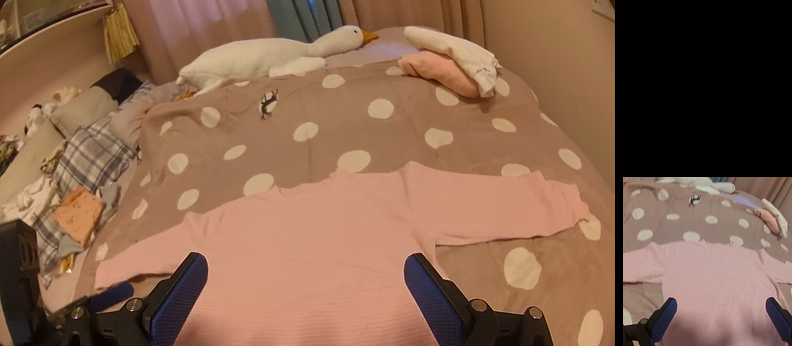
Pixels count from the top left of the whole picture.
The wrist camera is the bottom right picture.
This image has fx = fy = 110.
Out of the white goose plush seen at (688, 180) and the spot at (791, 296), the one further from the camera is the white goose plush seen at (688, 180).
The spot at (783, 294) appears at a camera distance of 12 in.
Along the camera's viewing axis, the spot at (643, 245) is 13 in out.
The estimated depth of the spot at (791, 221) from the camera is 42 in.
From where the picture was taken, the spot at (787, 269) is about 17 in away.
